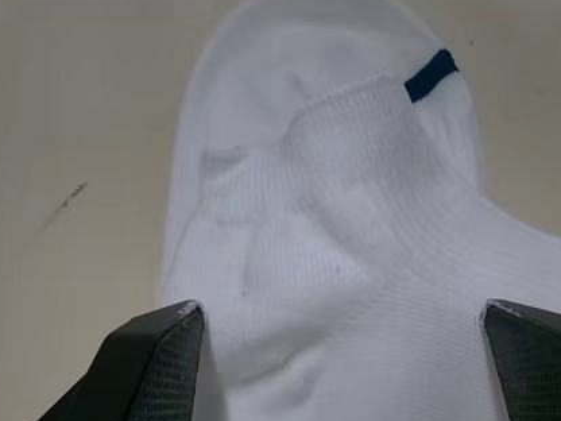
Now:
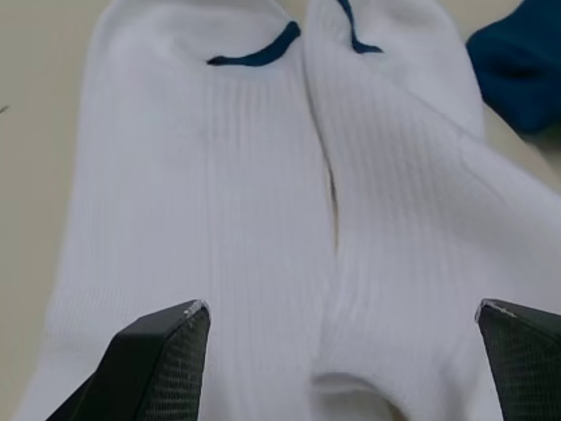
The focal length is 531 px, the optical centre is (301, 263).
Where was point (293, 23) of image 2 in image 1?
[444, 52]
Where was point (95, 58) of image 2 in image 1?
[191, 109]
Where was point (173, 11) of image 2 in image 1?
[287, 38]
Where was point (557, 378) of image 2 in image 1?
on the gripper
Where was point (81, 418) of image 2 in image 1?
on the gripper
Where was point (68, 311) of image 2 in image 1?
out of view
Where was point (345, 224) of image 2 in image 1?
hidden
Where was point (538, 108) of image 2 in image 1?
out of view
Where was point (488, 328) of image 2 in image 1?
on the gripper
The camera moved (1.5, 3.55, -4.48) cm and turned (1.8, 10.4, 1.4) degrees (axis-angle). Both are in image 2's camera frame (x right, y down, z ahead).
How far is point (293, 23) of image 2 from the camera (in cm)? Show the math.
Same point in image 1: (444, 52)
Lens distortion: small
With the camera's turn undone = (444, 52) rotated by (-1.8, -10.4, -1.4) degrees = (339, 75)
Parallax in y = 75 - 23 = 52 px
Pixels from centre = 75 - 263 = -188 px
Depth = (focal length · move down - pixels from centre · move ahead) / parallax = (531 · 3.55 - (-188) · (-4.48)) / 52 = (1885.05 - 842.24) / 52 = 1042.81 / 52 = 20.1 cm
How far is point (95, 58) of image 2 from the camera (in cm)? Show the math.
Same point in image 1: (191, 109)
Lens distortion: small
With the camera's turn undone = (191, 109) rotated by (-1.8, -10.4, -1.4) degrees = (83, 123)
Parallax in y = 123 - 58 = 65 px
Pixels from centre = 123 - 263 = -140 px
Depth = (focal length · move down - pixels from centre · move ahead) / parallax = (531 · 3.55 - (-140) · (-4.48)) / 65 = (1885.05 - 627.2) / 65 = 1257.85 / 65 = 19.4 cm
